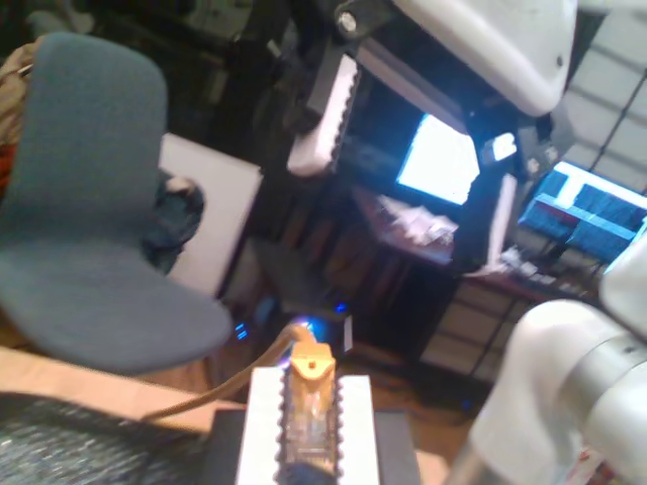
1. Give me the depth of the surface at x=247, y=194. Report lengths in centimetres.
217.2
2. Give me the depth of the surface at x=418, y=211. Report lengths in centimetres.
204.7
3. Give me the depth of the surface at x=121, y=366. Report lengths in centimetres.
124.9
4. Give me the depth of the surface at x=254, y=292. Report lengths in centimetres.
203.5
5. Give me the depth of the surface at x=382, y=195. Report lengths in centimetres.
204.3
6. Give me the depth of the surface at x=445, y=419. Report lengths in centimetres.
279.3
